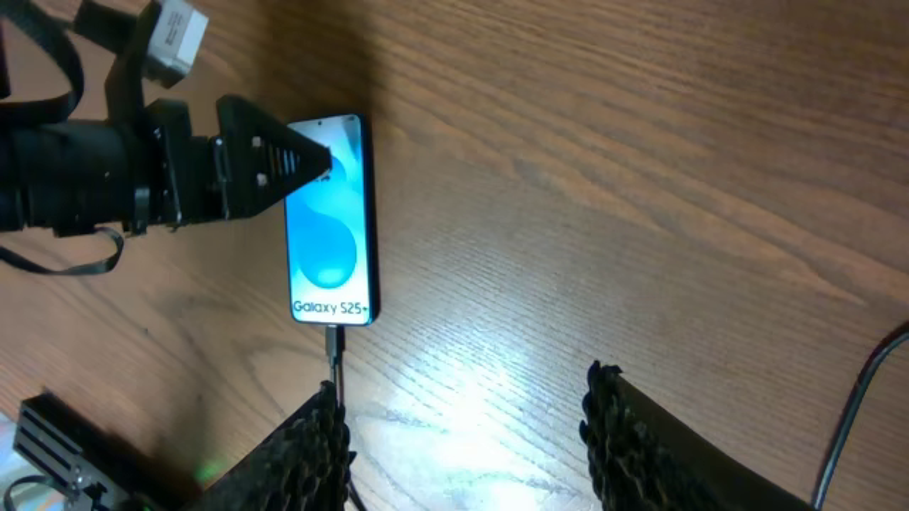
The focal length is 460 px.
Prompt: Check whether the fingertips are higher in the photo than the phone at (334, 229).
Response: No

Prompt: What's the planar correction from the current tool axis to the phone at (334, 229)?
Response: Left 0.09 metres / down 0.06 metres

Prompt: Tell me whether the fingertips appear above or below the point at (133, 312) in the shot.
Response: Below

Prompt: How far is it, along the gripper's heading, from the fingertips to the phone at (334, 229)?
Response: Approx. 0.25 metres

